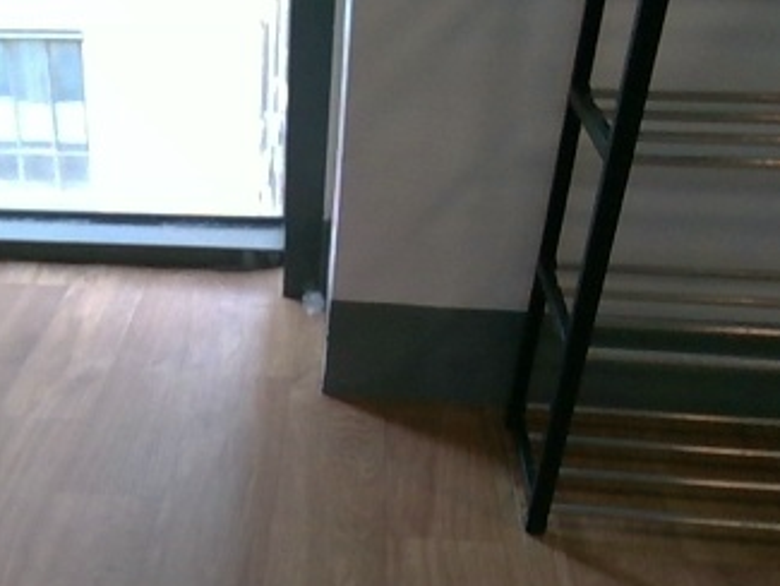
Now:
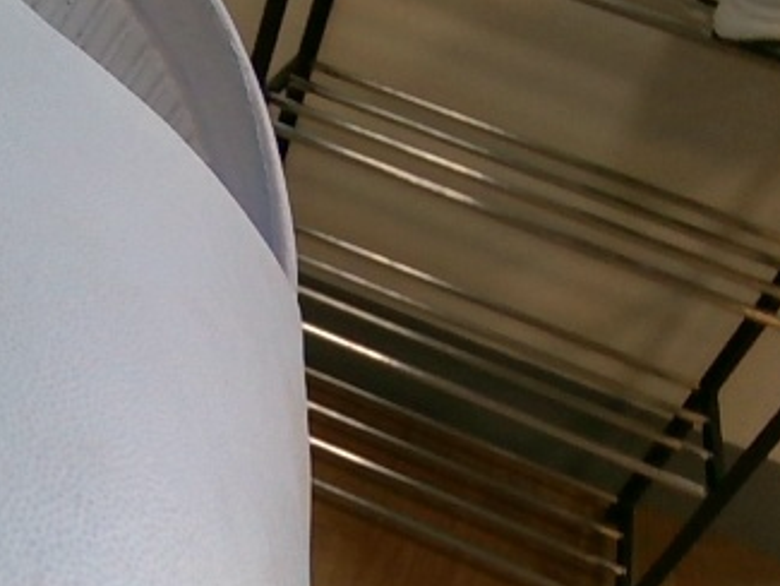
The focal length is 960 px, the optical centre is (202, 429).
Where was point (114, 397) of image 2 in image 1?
out of view
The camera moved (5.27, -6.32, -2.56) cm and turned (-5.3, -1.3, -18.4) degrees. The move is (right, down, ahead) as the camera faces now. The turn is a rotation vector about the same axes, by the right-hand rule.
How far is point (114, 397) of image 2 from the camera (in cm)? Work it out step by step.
Same point in image 1: out of view, so can't triangulate
Depth by eye ≈ 6.9 cm
